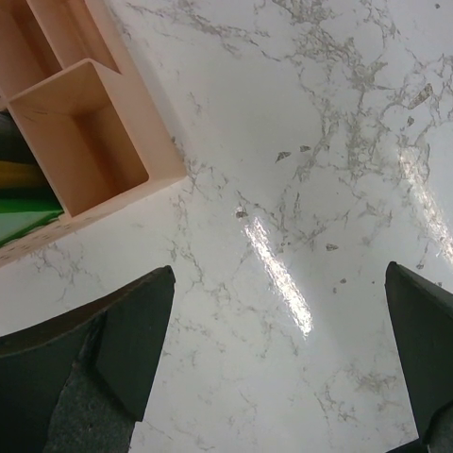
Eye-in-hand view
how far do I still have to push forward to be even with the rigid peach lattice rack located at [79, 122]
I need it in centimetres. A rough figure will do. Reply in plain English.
I'd say 18 centimeters.

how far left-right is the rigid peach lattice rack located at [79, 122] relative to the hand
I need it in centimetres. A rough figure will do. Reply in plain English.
About 17 centimeters left, I think.

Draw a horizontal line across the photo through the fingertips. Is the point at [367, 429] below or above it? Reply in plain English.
The point at [367, 429] appears below the fingertips in the photo.

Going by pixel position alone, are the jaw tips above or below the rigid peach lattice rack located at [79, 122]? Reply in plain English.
In the picture, the jaw tips are below the rigid peach lattice rack located at [79, 122].

